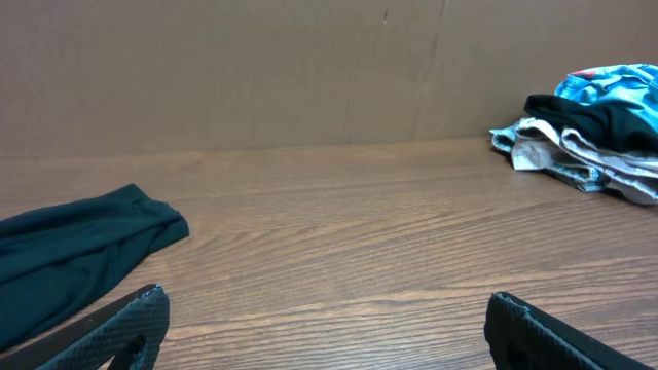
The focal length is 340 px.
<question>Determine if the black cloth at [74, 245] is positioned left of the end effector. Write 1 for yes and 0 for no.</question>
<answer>1</answer>
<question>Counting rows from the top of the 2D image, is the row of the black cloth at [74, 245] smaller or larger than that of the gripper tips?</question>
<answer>Smaller.</answer>
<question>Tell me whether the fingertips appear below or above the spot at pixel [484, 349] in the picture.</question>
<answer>Above.</answer>
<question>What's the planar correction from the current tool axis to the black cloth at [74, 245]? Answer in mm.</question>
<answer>253mm to the left, 125mm down.</answer>
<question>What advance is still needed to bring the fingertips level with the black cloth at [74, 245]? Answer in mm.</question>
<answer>197mm.</answer>
